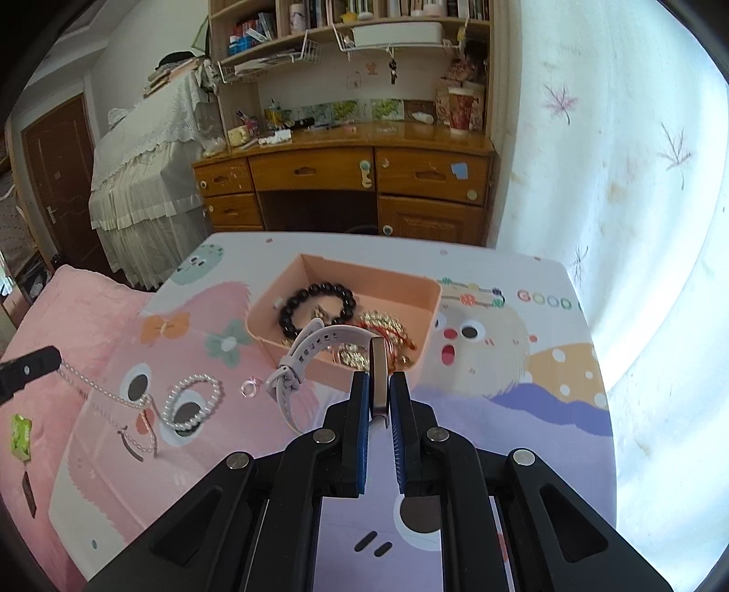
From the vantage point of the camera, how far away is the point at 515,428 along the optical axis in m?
0.217

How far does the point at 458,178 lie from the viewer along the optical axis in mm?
730

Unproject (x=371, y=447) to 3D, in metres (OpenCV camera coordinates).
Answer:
(-0.005, 0.114, 0.218)

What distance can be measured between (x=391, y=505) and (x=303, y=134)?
1165 millimetres

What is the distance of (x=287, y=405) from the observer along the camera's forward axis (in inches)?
5.56

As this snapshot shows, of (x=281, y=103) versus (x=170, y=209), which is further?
(x=281, y=103)

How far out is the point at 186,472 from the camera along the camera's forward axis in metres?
0.191

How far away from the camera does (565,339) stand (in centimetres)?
27.9

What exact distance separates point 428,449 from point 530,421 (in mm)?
208

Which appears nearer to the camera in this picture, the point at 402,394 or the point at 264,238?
the point at 402,394

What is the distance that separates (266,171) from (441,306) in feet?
2.931

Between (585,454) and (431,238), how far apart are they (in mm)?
809

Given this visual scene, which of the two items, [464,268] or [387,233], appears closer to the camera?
[464,268]

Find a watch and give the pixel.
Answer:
(319,346)

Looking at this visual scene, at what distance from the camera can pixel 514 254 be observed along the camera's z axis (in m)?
0.399

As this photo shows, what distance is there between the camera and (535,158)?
0.352 metres

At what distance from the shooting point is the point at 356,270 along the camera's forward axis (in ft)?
1.046

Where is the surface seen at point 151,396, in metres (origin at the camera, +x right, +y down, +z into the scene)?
(-0.275, 0.103, 0.249)
